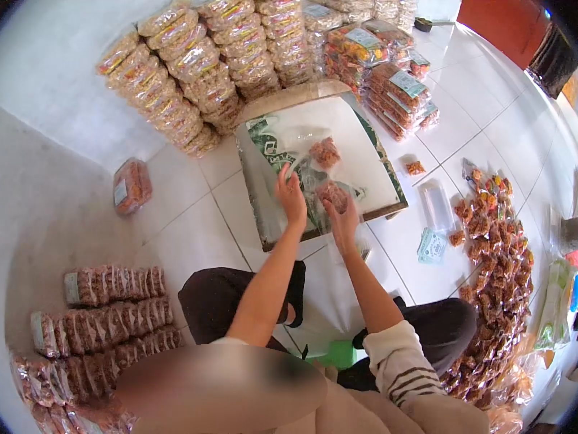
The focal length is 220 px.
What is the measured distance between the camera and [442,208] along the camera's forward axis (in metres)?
0.64

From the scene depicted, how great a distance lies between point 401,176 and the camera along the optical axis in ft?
2.33

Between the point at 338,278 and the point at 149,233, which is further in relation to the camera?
the point at 149,233

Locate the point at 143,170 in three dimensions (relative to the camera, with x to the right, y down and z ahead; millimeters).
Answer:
(-706, -232, 896)

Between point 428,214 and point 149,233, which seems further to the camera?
point 149,233

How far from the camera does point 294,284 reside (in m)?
0.60

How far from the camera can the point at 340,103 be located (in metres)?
0.60

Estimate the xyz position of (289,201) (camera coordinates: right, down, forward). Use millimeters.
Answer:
(0, -33, 455)

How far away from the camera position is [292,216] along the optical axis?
444 mm

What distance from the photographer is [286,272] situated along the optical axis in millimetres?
383

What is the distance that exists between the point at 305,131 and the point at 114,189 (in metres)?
0.91

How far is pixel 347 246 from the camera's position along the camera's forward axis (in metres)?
0.42

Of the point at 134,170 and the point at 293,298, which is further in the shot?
the point at 134,170

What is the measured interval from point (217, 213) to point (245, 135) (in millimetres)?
313

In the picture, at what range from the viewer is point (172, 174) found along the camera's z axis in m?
0.87

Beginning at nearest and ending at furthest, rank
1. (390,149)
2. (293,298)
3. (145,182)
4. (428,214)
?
(293,298) < (428,214) < (390,149) < (145,182)

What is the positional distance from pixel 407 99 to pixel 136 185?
1112mm

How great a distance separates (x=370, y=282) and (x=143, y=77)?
74.3 centimetres

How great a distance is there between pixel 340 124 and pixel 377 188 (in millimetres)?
212

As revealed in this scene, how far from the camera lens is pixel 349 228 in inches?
17.70

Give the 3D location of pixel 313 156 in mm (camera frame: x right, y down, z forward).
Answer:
(64, -160, 566)

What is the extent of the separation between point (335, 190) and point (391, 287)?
15.01 inches

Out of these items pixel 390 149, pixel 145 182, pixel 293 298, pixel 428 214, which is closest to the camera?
pixel 293 298
